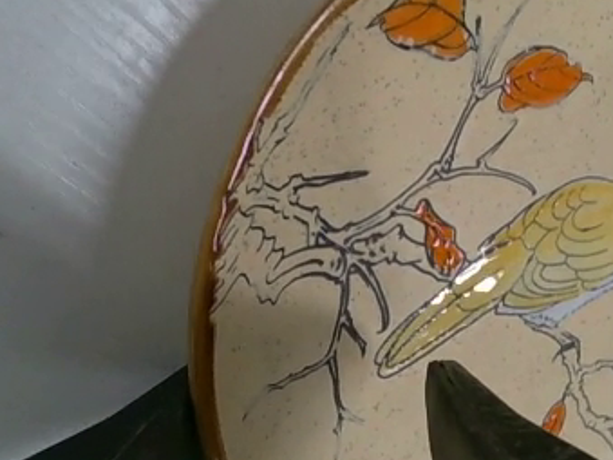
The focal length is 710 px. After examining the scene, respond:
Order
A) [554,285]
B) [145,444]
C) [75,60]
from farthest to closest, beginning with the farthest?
[554,285] → [75,60] → [145,444]

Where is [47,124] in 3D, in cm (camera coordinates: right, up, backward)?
(-4.2, 1.7, -12.1)

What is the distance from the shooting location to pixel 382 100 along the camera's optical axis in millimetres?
127

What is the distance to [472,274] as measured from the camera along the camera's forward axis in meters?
0.150

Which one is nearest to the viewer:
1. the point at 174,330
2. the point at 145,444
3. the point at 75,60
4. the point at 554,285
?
the point at 145,444

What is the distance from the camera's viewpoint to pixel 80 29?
4.71 inches

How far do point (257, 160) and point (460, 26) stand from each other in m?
0.044

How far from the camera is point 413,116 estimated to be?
5.16 inches

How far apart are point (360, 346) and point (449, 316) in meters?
0.022

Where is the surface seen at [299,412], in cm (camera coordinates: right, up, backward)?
(-0.1, -3.7, -14.1)

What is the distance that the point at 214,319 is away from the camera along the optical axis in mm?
125

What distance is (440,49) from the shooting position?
12.9 centimetres

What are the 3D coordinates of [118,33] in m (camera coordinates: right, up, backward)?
(-0.031, 0.032, -0.122)

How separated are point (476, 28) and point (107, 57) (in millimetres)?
65

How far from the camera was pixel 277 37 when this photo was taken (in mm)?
136

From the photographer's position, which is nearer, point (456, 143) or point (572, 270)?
point (456, 143)

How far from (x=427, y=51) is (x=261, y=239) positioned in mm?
45

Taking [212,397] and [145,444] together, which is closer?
[145,444]

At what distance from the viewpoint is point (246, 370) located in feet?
0.431

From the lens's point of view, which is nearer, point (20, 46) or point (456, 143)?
point (20, 46)

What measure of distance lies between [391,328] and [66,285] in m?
0.064

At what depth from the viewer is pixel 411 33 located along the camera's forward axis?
0.125 meters
